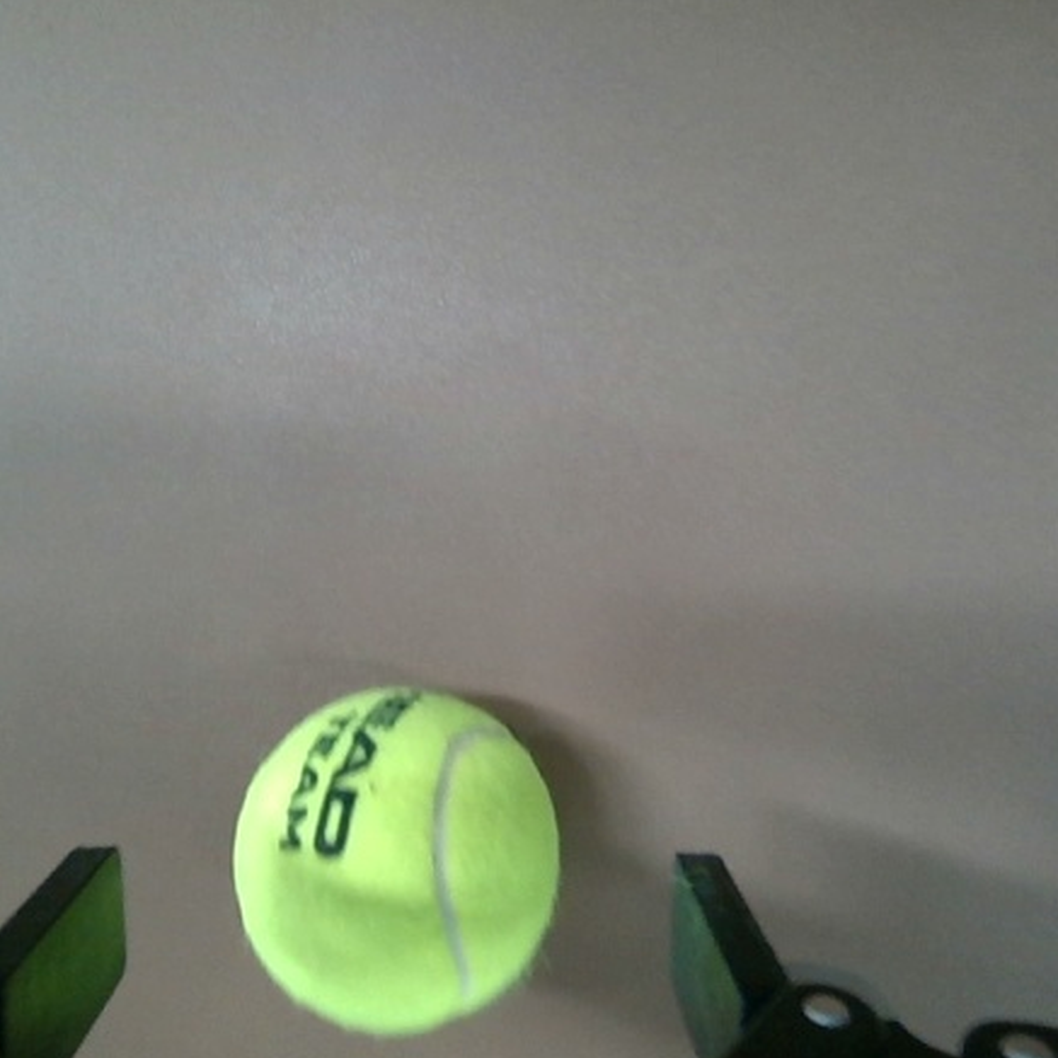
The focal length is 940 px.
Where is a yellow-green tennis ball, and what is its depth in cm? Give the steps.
Location: (395, 858)
Endpoints: (395, 688), (395, 1035)
Apparent size = 1035 - 688 = 347 px
Actual size ~ 6.6 cm
Distance = focal length * actual size / apparent size = 940 * 6.6 / 347 = 17.9 cm
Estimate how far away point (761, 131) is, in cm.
19.2
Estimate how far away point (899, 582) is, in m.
0.191
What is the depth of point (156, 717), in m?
0.241
